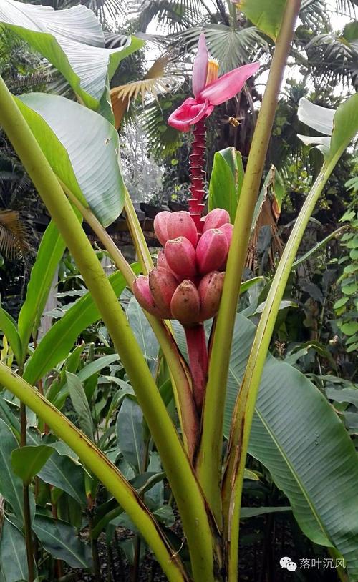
### bigger one? the pink flower bract @ column 209, row 90 vs the red flower stalk @ column 193, row 234
red flower stalk

### Check whether the width of the pink flower bract @ column 209, row 90 is under 2.3 inches.
yes

### How long is the bunch of pink bananas @ column 187, row 267 please? Use inches. Round it. Leave out the unit.
5

### need distance the green stalk @ column 254, row 380 to the green banana leaf @ column 79, row 150
Use inches. Round it. Leave out the unit.
15

### Can you tell how far the green stalk @ column 254, row 380 is from the camera? Use inches. Round it. Leave out the unit.
29

